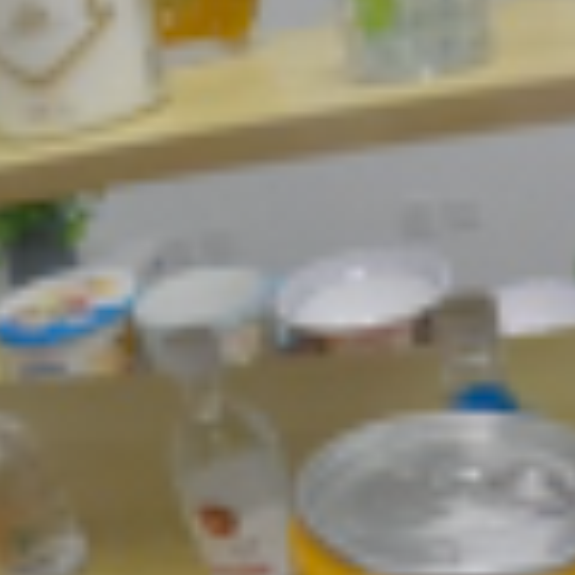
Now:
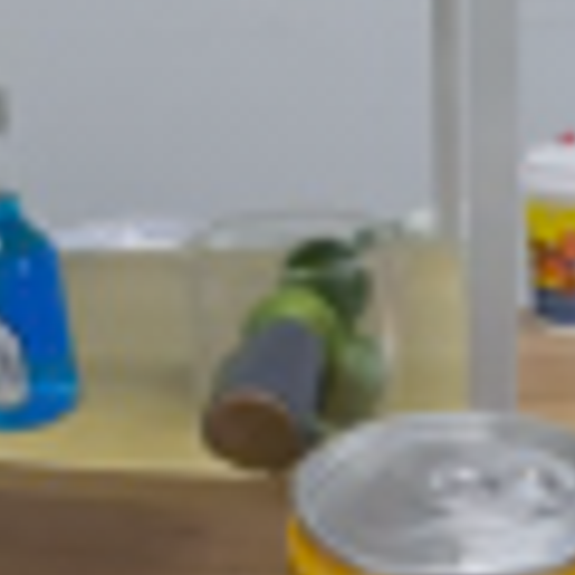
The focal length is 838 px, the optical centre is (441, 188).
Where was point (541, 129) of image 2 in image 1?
out of view
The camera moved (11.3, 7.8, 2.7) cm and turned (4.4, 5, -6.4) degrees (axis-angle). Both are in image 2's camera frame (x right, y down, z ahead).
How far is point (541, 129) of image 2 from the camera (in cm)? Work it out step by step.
In image 1: out of view, so can't triangulate
Estimated depth: about 207.6 cm
